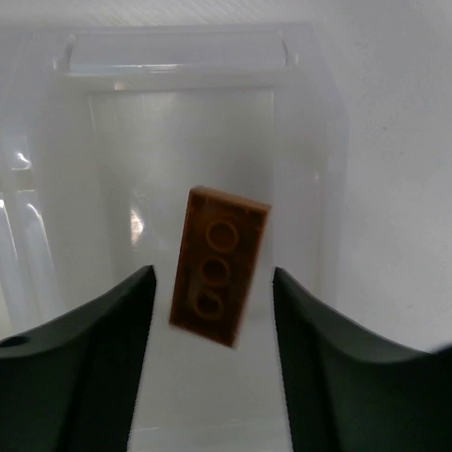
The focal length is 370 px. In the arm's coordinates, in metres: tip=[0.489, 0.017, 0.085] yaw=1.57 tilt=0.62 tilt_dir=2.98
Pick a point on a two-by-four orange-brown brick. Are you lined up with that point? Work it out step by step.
Two-by-four orange-brown brick: at (223, 230)
Spot straight below the gripper: (211, 267)
Gap right in the image ≈ 0.005 m
Gap up in the image ≈ 0.016 m
Image right, in the arm's axes = (cos(yaw), sin(yaw)) = (cos(1.57), sin(1.57)) = (0.001, 1.000)
Image up, in the arm's axes = (-sin(yaw), cos(yaw)) = (-1.000, 0.001)
Move = gap right × image right + gap up × image up = 0.005 × (0.001, 1.000) + 0.016 × (-1.000, 0.001) = (-0.016, 0.005) m
Goal = tip + move = (0.489, 0.017) + (-0.016, 0.005) = (0.473, 0.022) m
Length of the move = √((-0.016)² + 0.005²) = 0.017 m
Lined up (within 0.02 m)? 0.017 < 0.02, so yes
